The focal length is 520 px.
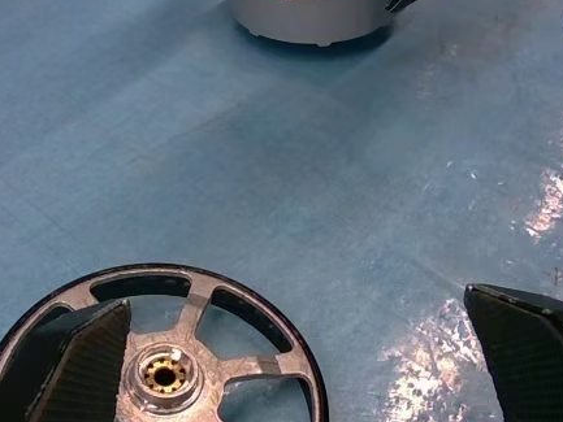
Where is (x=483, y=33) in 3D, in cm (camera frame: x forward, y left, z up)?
(25.4, -9.5, 8.5)

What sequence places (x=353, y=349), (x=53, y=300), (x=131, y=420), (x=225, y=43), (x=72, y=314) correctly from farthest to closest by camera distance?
(x=225, y=43), (x=353, y=349), (x=53, y=300), (x=131, y=420), (x=72, y=314)

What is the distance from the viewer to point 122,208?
189 mm

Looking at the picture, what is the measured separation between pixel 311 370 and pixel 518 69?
17.6 cm

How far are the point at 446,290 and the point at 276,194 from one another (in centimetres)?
6.9

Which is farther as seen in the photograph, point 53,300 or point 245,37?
point 245,37

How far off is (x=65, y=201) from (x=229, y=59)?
105mm

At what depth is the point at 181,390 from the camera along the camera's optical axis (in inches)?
4.48

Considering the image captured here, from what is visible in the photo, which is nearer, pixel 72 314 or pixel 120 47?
pixel 72 314

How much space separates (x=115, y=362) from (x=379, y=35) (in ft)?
0.704

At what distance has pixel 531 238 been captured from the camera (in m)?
0.179

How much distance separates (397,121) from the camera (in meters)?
0.218

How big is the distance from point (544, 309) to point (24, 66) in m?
0.251

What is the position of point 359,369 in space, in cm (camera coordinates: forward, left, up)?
(14.8, -2.2, -4.6)

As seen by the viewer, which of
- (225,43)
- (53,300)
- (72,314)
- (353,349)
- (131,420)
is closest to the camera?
(72,314)

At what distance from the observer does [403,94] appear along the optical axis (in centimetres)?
22.7

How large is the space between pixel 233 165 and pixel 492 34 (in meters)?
0.145

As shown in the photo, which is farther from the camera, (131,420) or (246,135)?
(246,135)

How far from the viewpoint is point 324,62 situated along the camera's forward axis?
0.801 ft

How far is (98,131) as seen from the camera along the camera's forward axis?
0.216 m

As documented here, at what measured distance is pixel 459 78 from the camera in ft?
0.762

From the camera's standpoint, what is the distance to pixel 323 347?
0.153 m

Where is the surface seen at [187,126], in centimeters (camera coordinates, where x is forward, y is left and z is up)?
(21.7, 4.0, 3.6)
